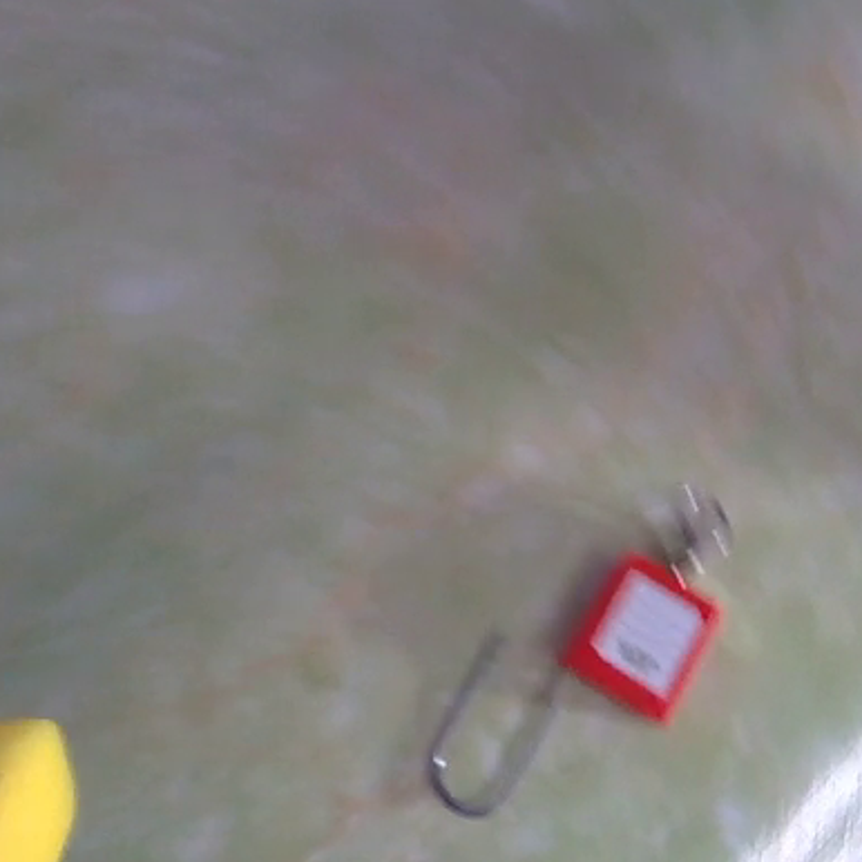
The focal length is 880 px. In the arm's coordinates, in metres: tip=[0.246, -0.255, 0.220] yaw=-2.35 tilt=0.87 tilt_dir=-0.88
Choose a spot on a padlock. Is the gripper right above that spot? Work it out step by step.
Padlock: at (642, 633)
Spot straight below the gripper: (418, 743)
Gap right in the image: about 0.072 m
Gap up in the image: about 0.036 m
Image right, in the arm's axes = (cos(yaw), sin(yaw)) = (cos(-2.35), sin(-2.35)) = (-0.703, -0.711)
Image up, in the arm's axes = (-sin(yaw), cos(yaw)) = (0.711, -0.703)
Move = gap right * image right + gap up * image up = 0.072 * (-0.703, -0.711) + 0.036 * (0.711, -0.703) = (-0.025, -0.076) m
Goal = tip + move = (0.246, -0.255) + (-0.025, -0.076) = (0.221, -0.331) m
Length of the move = sqrt((-0.025)^2 + (-0.076)^2) = 0.080 m
Lined up (within 0.02 m)? 0.080 >= 0.02, so no
